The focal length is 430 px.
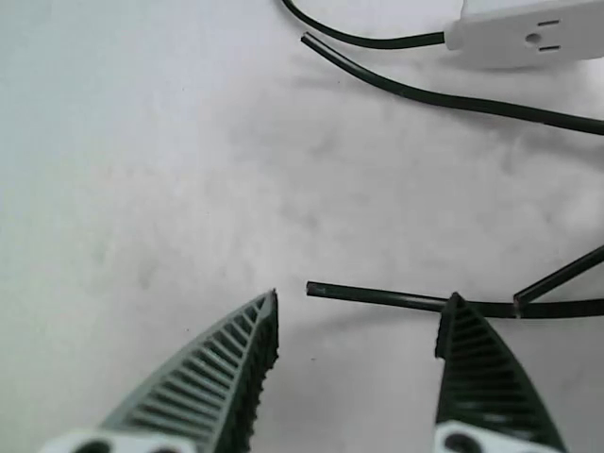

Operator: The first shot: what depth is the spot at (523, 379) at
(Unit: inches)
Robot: 3.7
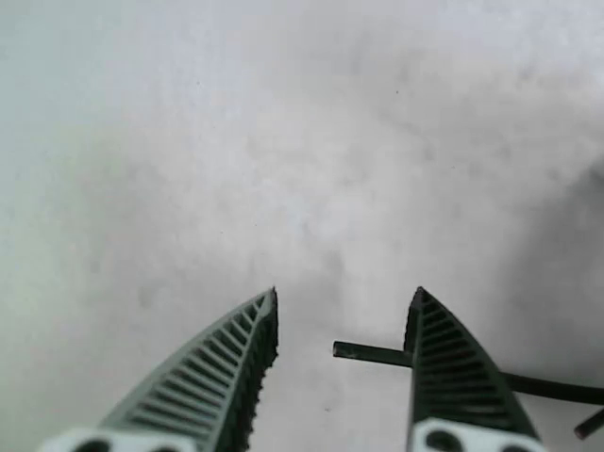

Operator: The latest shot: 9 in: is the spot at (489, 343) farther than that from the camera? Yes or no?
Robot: No.
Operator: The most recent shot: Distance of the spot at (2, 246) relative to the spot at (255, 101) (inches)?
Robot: 5.5
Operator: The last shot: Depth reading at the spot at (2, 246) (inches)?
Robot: 8.0
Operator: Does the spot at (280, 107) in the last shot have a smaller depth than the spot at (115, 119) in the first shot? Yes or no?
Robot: Yes.
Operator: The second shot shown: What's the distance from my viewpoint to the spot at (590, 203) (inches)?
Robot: 6.0
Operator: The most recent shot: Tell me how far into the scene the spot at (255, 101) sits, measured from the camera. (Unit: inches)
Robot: 7.5
